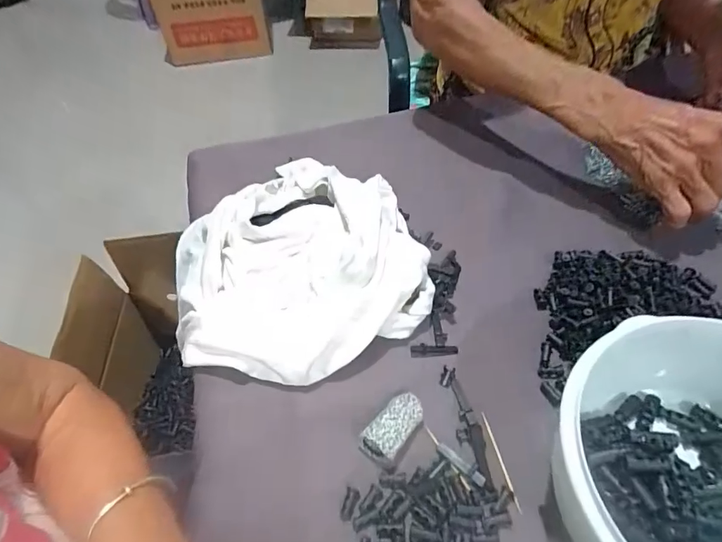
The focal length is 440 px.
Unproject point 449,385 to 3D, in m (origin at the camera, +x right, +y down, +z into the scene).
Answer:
(0.064, 0.082, 0.312)

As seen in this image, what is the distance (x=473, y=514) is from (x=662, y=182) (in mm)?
285

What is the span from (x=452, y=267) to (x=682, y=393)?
18.2 centimetres

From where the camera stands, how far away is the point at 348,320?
0.321m

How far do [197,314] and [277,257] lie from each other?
78 mm

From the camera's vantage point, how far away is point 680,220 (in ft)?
1.152

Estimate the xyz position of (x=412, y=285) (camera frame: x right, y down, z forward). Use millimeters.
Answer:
(39, 11, 332)

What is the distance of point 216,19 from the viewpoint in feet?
5.353

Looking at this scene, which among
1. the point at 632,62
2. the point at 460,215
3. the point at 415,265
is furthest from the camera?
the point at 632,62

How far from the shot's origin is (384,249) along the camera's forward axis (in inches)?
13.63

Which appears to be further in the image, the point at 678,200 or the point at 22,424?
the point at 678,200

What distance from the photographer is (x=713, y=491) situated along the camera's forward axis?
0.806 ft

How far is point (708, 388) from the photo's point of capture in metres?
0.272

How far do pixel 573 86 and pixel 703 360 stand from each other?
0.811 feet

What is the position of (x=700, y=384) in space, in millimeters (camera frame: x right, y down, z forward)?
(213, 71, 270)

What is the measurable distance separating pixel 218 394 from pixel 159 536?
0.328 ft

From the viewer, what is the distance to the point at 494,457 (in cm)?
27.4

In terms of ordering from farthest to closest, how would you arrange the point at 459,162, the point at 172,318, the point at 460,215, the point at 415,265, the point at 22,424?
1. the point at 172,318
2. the point at 459,162
3. the point at 460,215
4. the point at 415,265
5. the point at 22,424

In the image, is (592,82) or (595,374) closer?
(595,374)

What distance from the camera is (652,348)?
25.0 centimetres

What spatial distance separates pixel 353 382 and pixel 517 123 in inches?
14.62

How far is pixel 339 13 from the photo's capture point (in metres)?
1.695

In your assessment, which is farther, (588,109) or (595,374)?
(588,109)
